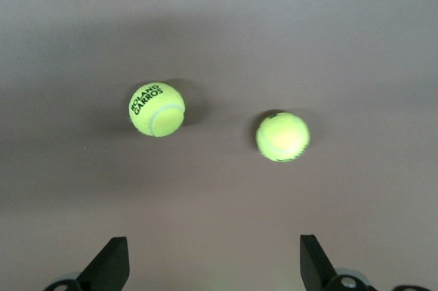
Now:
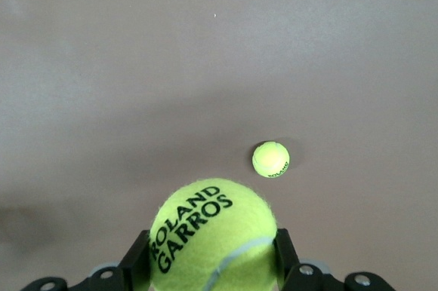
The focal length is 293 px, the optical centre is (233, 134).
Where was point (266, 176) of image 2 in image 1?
[275, 159]
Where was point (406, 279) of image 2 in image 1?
[397, 278]
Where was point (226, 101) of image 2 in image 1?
[231, 44]
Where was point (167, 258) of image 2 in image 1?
moved
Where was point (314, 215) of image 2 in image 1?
[316, 207]
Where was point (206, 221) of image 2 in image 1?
moved
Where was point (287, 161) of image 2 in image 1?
[306, 144]
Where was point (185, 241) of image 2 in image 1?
moved
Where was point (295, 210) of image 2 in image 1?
[295, 199]
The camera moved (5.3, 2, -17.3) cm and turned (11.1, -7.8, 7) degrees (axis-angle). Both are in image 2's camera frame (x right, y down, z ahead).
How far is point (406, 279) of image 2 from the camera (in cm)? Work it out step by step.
Same point in image 1: (397, 278)
Lens distortion: small
With the camera's turn undone = (397, 278) rotated by (-11.1, 7.8, -7) degrees = (506, 348)
Parallax in x = 506 - 406 = 100 px
Pixels from centre = 506 - 233 = 273 px
Depth = (focal length * move right - pixels from centre * move ahead) / parallax = (293 * 5.3 - 273 * (-17.3)) / 100 = (1552.9 - (-4722.9)) / 100 = 6275.8 / 100 = 62.8 cm
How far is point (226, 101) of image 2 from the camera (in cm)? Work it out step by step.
Same point in image 1: (231, 44)
Lens distortion: small
With the camera's turn undone = (231, 44) rotated by (-11.1, 7.8, -7) degrees = (263, 101)
Parallax in x = 263 - 226 = 37 px
Pixels from centre = 263 - 233 = 30 px
Depth = (focal length * move right - pixels from centre * move ahead) / parallax = (293 * 5.3 - 30 * (-17.3)) / 37 = (1552.9 - (-519)) / 37 = 2071.9 / 37 = 56.0 cm
